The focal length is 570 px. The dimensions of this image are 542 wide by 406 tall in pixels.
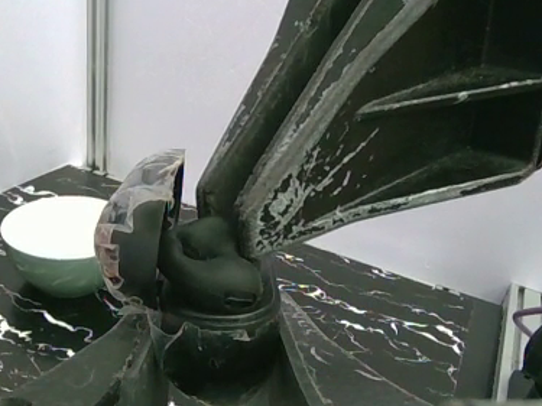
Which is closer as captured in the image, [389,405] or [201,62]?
[389,405]

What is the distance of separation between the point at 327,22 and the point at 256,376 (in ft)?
0.251

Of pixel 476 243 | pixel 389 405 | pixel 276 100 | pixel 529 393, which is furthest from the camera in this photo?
pixel 476 243

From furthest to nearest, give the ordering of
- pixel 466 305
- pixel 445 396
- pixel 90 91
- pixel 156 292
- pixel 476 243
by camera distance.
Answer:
1. pixel 90 91
2. pixel 476 243
3. pixel 466 305
4. pixel 445 396
5. pixel 156 292

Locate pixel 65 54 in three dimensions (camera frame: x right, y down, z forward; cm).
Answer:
(-33.5, -24.3, 90.6)

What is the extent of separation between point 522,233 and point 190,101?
53.9cm

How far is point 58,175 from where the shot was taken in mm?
943

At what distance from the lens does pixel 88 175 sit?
37.93 inches

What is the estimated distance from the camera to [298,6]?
5.01 inches

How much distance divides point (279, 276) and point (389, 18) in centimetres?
66.5

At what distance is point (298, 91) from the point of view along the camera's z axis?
0.405 feet

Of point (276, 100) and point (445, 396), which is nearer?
point (276, 100)

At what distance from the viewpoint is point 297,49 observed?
12.4 cm

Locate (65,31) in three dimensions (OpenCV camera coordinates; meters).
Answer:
(-0.329, -0.276, 0.890)

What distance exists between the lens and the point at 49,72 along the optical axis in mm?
886

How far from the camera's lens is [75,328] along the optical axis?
601 mm

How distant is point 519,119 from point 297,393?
9.0cm

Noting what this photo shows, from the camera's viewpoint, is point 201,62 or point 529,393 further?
point 201,62

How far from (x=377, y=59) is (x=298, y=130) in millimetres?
20

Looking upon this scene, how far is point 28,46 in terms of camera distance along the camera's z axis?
0.829 meters

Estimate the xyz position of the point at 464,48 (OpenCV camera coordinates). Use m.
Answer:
(0.042, -0.034, 0.129)

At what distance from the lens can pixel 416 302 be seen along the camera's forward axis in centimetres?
75.5

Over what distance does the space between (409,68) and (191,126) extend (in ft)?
2.773
